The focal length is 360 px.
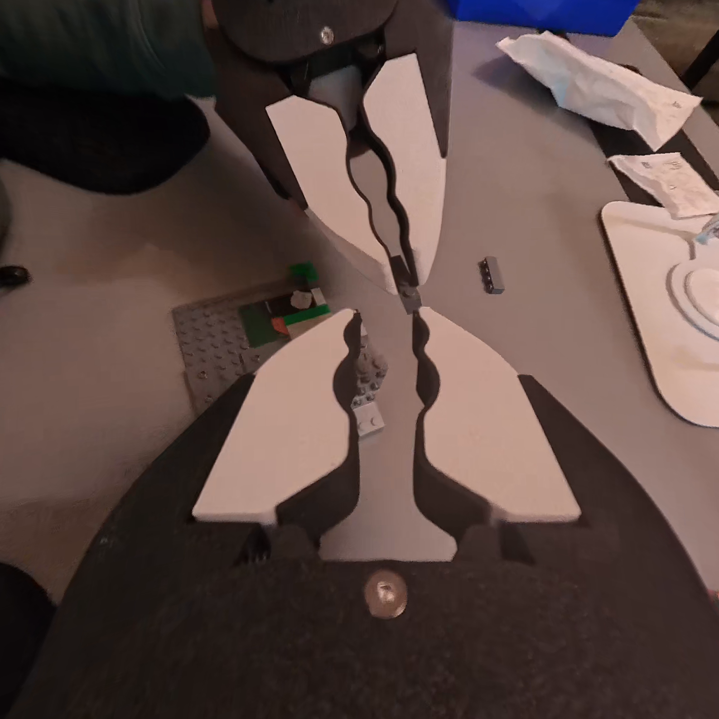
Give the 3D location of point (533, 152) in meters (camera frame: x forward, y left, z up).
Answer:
(0.367, -0.190, 0.225)

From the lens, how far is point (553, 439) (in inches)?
2.96

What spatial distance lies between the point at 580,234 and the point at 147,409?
1.230 ft

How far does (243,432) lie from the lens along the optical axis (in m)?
0.082

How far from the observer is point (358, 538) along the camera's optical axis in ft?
0.682

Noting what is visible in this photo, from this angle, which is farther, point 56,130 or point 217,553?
point 56,130

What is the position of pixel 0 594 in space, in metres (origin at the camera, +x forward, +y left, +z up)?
(0.179, 0.155, -0.101)

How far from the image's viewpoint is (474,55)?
1.444 ft

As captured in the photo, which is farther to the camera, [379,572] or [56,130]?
[56,130]

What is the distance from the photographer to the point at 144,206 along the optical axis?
291 millimetres

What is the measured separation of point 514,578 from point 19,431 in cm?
26.5

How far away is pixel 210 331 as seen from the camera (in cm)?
25.1

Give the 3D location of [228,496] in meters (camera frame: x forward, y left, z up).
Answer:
(0.070, 0.023, -0.024)

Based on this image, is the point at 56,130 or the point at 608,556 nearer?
the point at 608,556

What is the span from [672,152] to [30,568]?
647 millimetres

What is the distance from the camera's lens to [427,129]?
0.143 m

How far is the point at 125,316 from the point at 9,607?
0.504 ft

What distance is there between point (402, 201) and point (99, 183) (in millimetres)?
262

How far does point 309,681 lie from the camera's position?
0.148 ft

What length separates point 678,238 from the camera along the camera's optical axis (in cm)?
32.5

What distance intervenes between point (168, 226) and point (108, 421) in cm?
15.0
